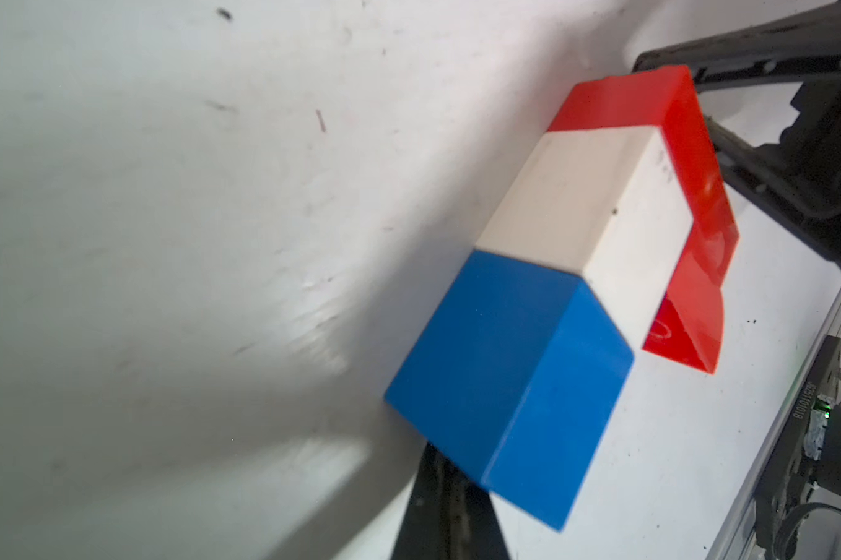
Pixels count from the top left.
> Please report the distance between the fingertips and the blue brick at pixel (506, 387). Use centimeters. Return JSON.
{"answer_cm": 2.9}
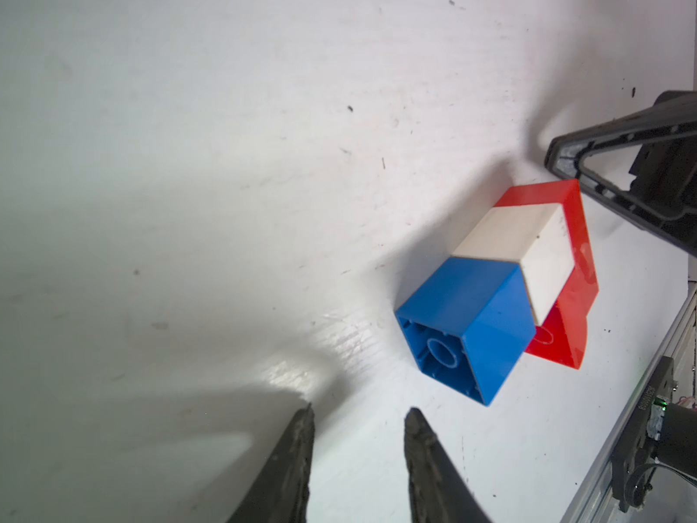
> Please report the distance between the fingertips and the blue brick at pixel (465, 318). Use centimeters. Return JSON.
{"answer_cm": 4.7}
